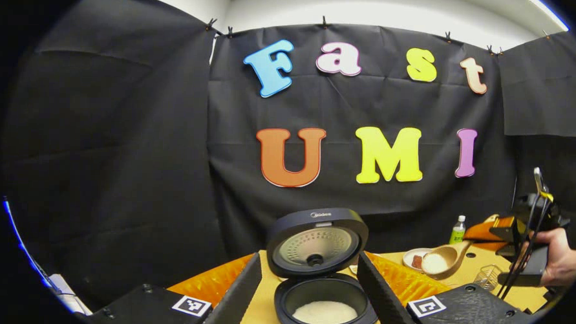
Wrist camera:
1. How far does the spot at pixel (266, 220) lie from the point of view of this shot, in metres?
0.925 m from the camera.
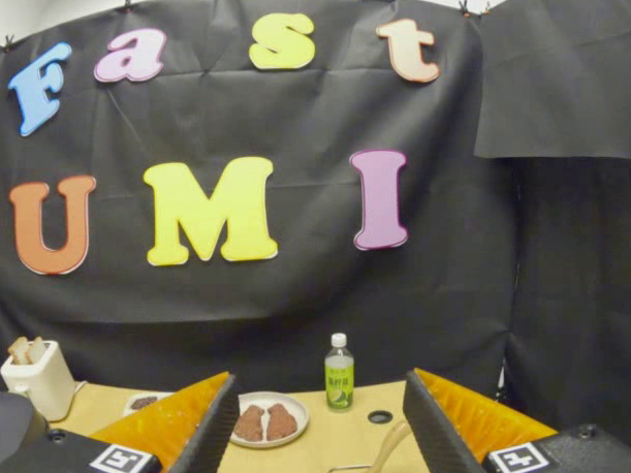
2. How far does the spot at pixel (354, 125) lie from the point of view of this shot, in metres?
0.924 m from the camera.
